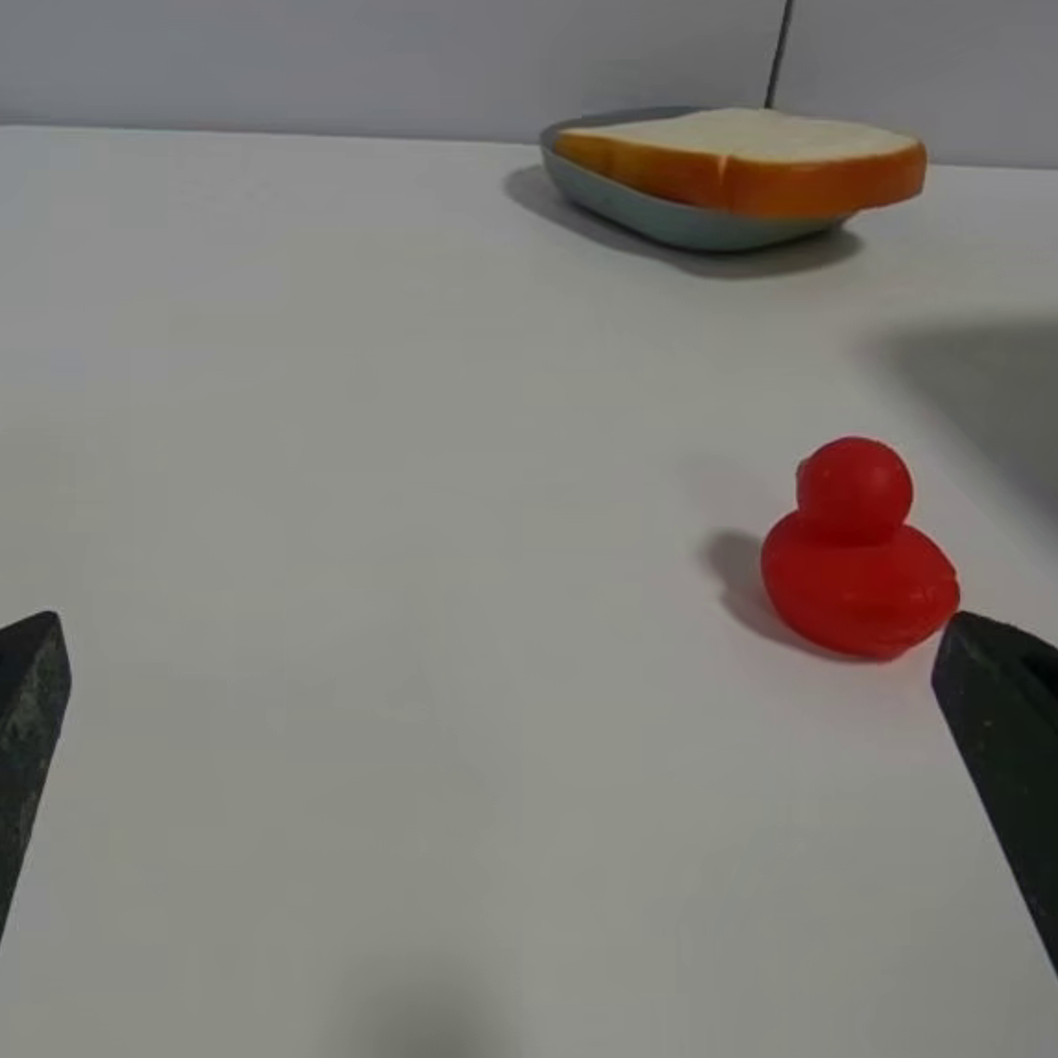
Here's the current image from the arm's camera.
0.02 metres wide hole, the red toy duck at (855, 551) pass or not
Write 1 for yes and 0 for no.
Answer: 0
